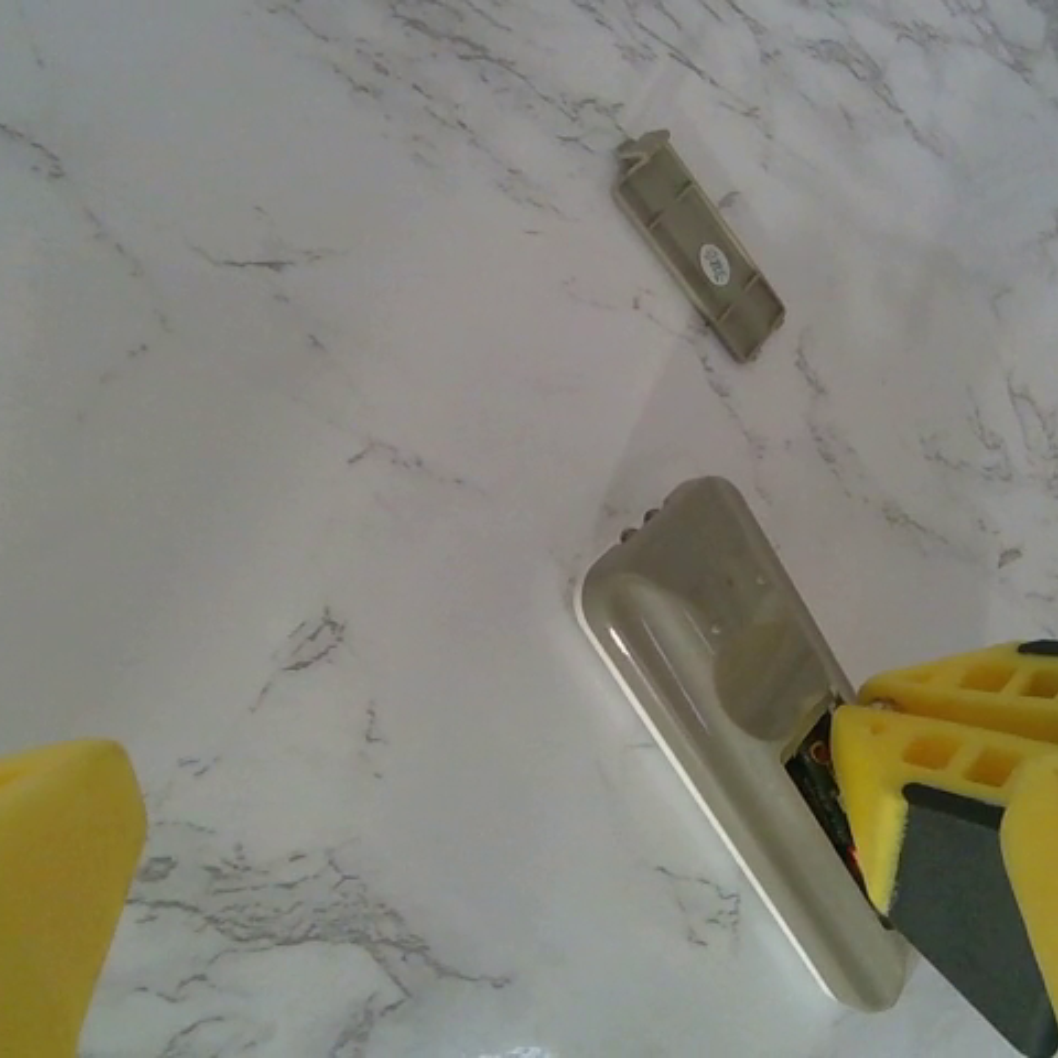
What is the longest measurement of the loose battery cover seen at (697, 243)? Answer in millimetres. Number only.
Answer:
60
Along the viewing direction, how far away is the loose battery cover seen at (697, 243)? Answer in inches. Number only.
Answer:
8.6
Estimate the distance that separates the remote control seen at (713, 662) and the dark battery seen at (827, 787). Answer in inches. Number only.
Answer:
1.8
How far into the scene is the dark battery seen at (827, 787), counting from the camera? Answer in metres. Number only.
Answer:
0.194
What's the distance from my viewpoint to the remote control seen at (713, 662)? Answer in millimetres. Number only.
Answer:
179
